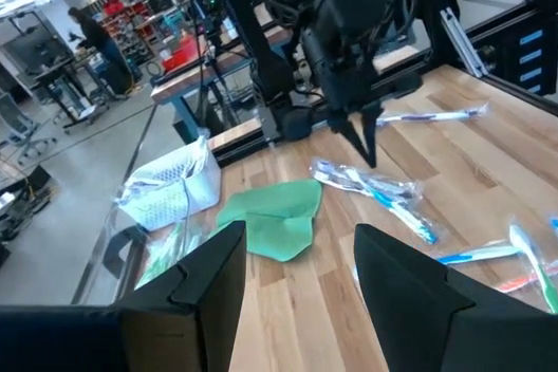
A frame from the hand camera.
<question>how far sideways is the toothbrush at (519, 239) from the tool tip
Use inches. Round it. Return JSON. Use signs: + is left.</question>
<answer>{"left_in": -10}</answer>
